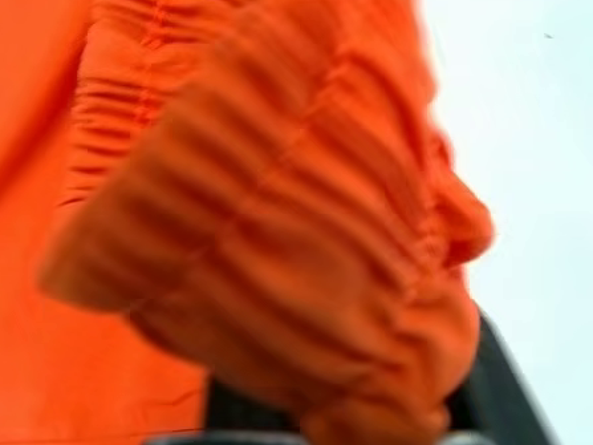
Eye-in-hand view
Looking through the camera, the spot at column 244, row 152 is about 8 cm away.
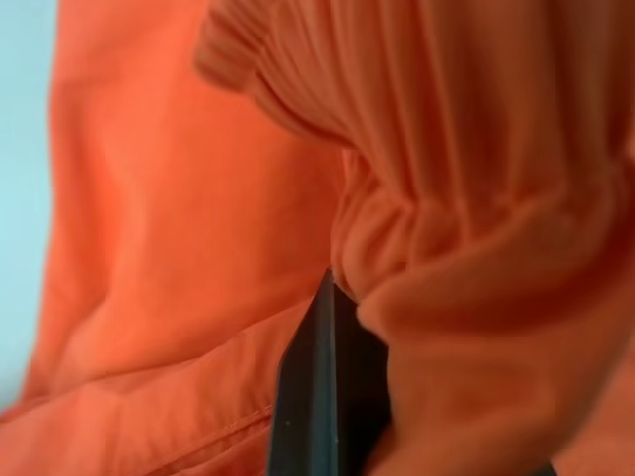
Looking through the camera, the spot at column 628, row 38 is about 8 cm away.
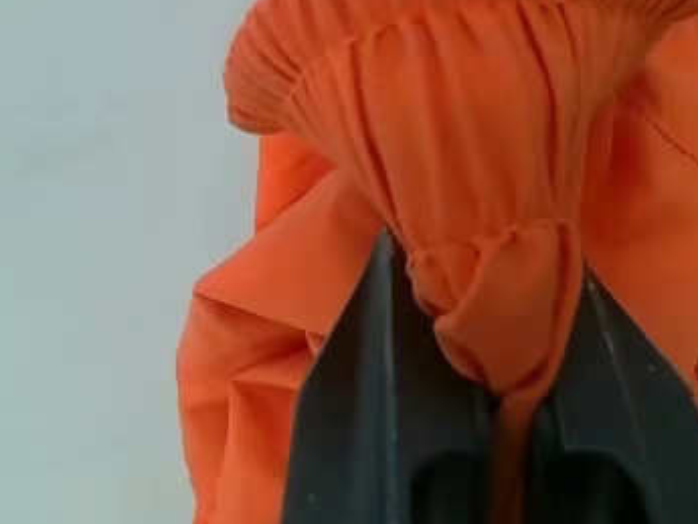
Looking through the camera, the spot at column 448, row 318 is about 6 cm away.
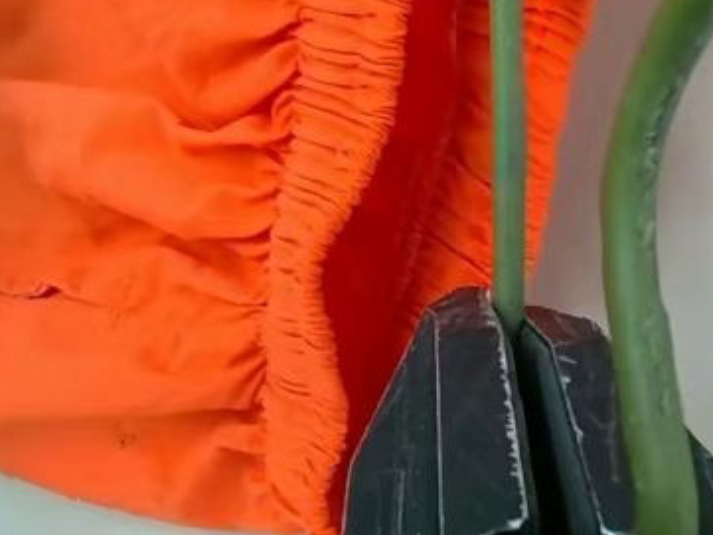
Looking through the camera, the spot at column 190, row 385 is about 15 cm away.
